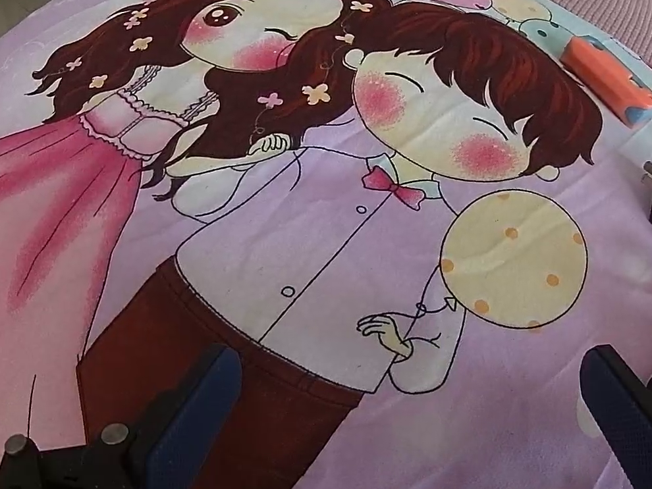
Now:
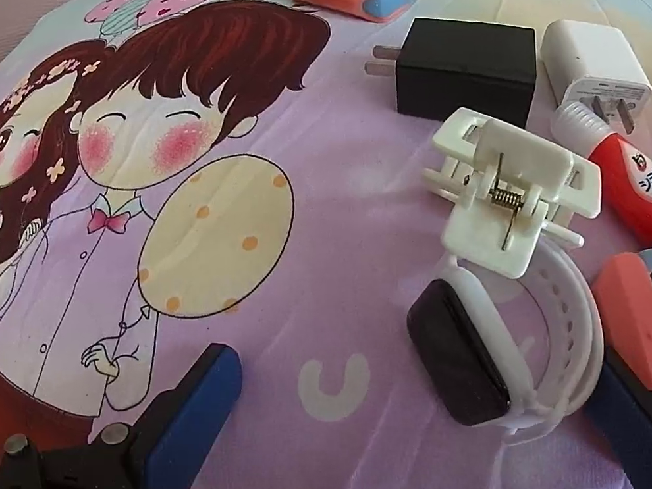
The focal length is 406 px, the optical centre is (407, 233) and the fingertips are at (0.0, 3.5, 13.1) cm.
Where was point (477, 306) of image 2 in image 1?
out of view
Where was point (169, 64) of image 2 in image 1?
[465, 62]
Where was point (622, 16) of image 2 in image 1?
out of view
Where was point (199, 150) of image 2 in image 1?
[508, 172]
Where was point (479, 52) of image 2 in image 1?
out of view
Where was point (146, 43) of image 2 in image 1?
[431, 20]
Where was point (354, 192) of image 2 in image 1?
[625, 273]
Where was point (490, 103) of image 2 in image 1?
out of view
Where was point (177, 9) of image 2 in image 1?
[454, 1]
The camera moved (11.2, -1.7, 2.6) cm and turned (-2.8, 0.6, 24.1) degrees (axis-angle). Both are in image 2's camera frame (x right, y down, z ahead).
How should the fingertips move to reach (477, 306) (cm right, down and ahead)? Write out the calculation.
Match in image 1: out of view, so can't triangulate
Depth ~ 8.8 cm
Right of the camera = (x - centre x) * depth / focal length = (477 - 407) * 8.8 / 406 = 1.5 cm
Down from the camera = (y - centre y) * depth / focal length = (306 - 233) * 8.8 / 406 = 1.6 cm
Offset = (right, down, depth) - fingertips = (1.5, 1.6, 8.8) - (0.0, 3.5, 13.1) = (1.5, -1.9, -4.3) cm
Between the fingers? no
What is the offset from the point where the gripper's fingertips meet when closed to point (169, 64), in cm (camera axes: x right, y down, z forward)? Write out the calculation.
Match in image 1: (465, 62)
Lens distortion: too large to triangulate
Depth ~ 17.5 cm
Right of the camera ~ -12.7 cm
Down from the camera ~ -9.0 cm
Offset = (right, down, depth) - fingertips = (-12.7, -9.0, 17.5) - (0.0, 3.5, 13.1) = (-12.7, -12.5, 4.4) cm
Between the fingers? no
